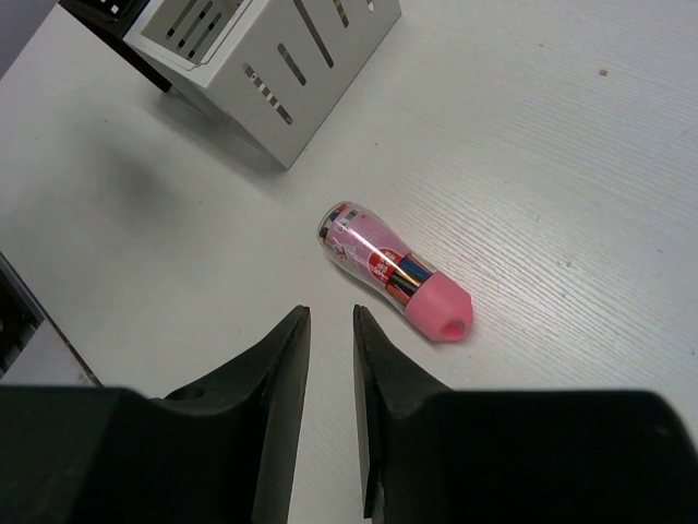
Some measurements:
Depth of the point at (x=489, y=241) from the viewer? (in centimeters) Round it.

Roughly 33 cm.

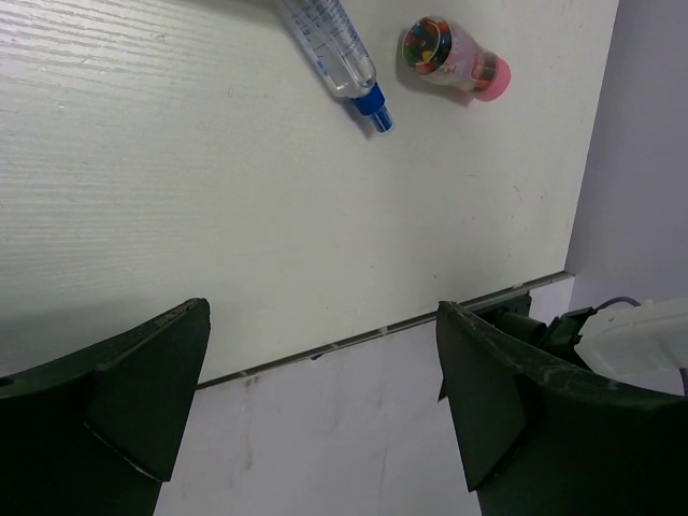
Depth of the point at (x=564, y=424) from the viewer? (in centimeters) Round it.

Roughly 6 cm.

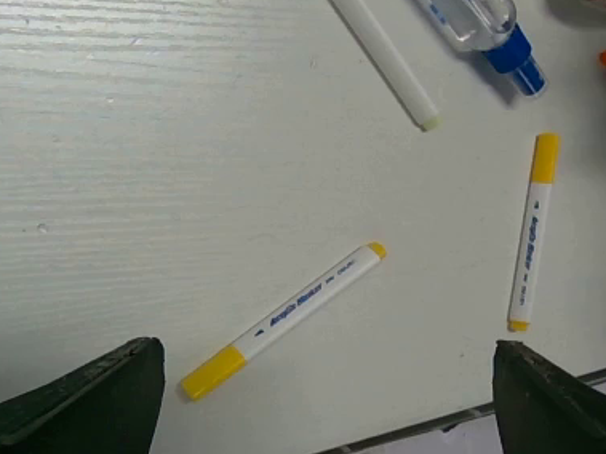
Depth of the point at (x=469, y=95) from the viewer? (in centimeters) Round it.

Roughly 35 cm.

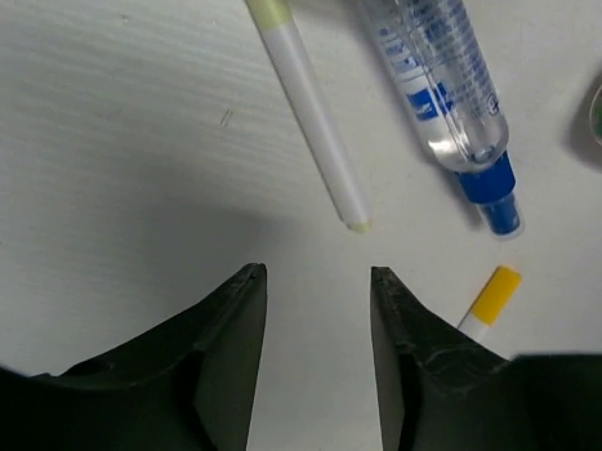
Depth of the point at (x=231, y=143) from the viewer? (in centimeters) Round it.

Roughly 20 cm.

